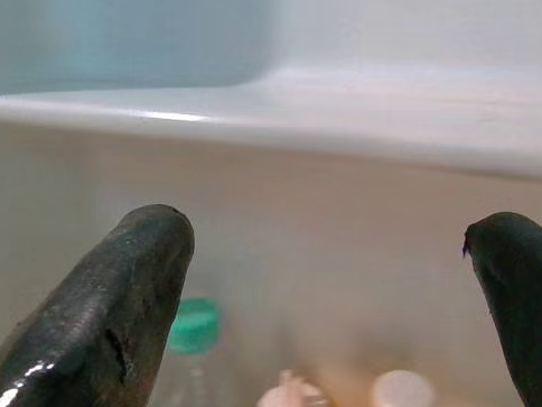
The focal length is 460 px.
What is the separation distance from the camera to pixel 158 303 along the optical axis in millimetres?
77

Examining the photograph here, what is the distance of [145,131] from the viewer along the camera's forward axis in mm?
140

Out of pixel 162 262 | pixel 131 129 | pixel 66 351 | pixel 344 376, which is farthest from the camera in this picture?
pixel 344 376

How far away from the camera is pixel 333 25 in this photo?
161mm

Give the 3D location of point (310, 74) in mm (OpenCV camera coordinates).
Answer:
(15, -50, 173)

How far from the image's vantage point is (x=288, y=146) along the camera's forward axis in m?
0.120

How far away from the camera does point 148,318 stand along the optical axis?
0.072 meters

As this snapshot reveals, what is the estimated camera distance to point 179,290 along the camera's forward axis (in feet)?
0.295

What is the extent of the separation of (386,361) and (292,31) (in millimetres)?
152

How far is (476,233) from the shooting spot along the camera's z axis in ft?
0.307

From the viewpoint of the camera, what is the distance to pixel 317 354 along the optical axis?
22.4cm

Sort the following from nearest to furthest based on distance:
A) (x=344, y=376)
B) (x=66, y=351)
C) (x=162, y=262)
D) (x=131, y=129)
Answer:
1. (x=66, y=351)
2. (x=162, y=262)
3. (x=131, y=129)
4. (x=344, y=376)

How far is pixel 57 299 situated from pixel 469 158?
0.287 feet

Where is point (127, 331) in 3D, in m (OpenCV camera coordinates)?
(-0.021, 0.018, 0.065)

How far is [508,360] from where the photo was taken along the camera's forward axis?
0.082m

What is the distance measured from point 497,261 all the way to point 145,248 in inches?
2.64

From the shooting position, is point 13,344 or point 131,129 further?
point 131,129

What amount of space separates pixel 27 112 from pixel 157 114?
57 millimetres

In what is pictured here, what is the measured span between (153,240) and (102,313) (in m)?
0.020

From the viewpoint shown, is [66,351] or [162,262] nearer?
[66,351]

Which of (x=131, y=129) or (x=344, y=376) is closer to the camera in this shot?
(x=131, y=129)

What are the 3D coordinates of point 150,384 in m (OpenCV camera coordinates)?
(-0.021, 0.031, 0.077)

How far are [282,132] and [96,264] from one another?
2.52 inches
